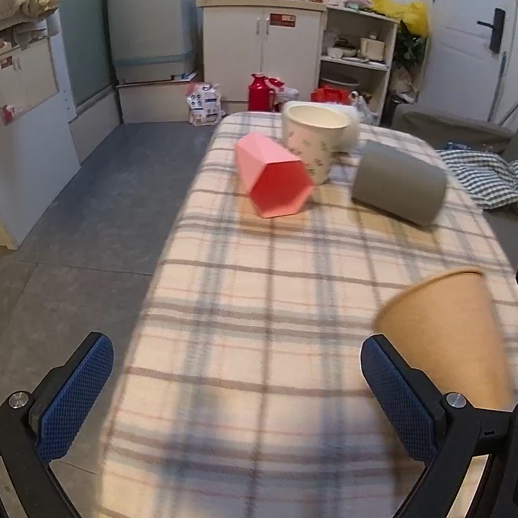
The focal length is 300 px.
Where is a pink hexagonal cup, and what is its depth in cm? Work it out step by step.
Position in the image: (278, 185)
Opposite edges: (245, 186), (300, 160)
Span in the image = sqrt((300 - 245)^2 + (186 - 160)^2) = 61 px
Real span ≈ 5.8 cm
Distance from the camera = focal length * real span / span in the image = 300 * 5.8 / 61 = 28.5 cm
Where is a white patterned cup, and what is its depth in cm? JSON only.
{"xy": [314, 130], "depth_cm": 29.4}
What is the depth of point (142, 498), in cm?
12.7
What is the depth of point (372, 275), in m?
0.252
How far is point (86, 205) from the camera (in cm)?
117.3
